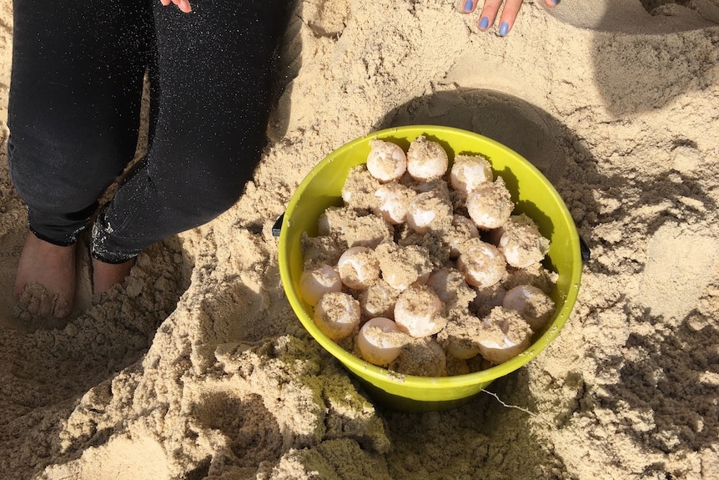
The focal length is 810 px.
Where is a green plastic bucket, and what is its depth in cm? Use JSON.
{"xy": [526, 203], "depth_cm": 86.9}
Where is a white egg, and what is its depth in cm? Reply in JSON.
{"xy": [504, 336], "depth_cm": 75.1}
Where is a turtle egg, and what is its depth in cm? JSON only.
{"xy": [530, 305], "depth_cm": 78.0}
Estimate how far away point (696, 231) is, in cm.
81.8
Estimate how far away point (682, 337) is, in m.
0.810
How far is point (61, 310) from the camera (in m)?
1.019
